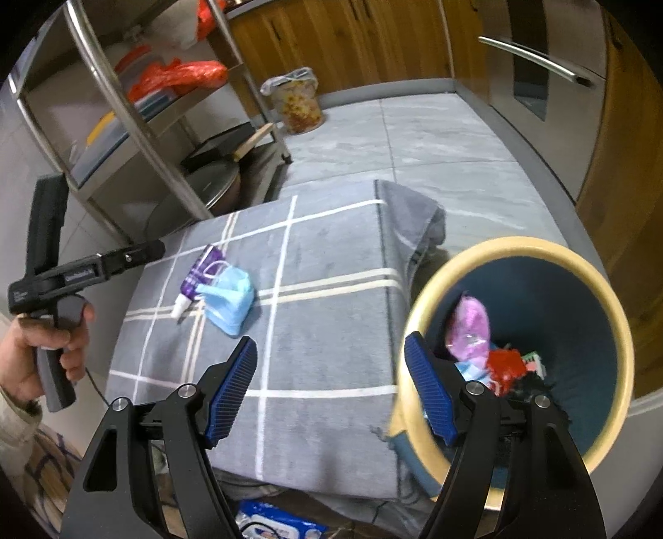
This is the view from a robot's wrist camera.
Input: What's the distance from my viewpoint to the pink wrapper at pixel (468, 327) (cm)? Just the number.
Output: 23.7
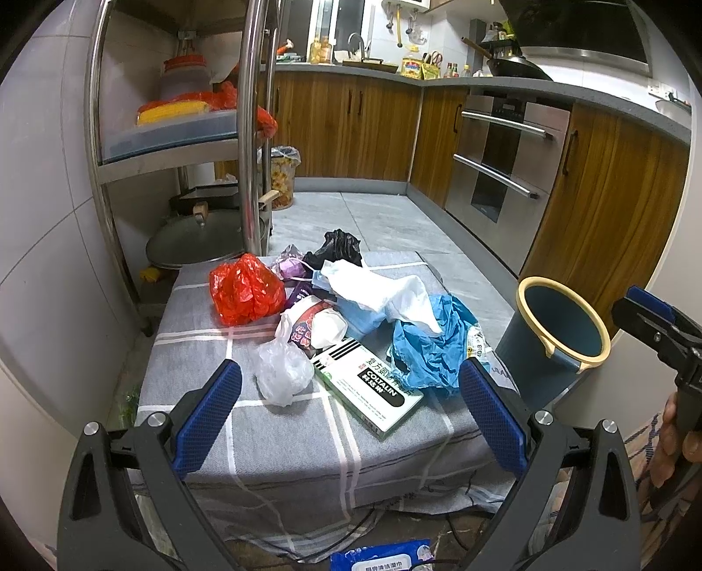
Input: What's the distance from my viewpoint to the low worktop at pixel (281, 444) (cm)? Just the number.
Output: 24.6
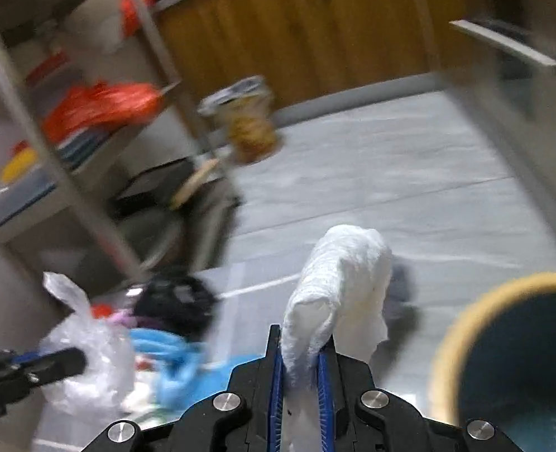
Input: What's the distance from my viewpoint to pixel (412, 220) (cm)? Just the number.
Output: 80.3
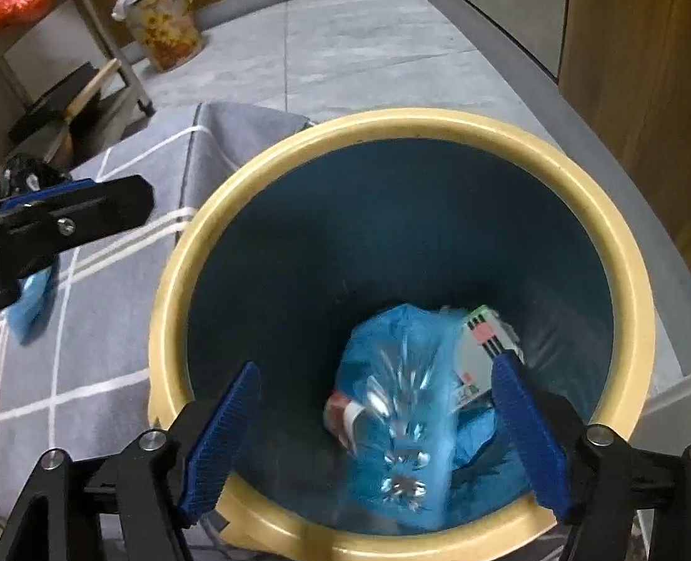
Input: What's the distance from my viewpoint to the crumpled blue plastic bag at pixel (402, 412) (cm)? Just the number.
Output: 32.2
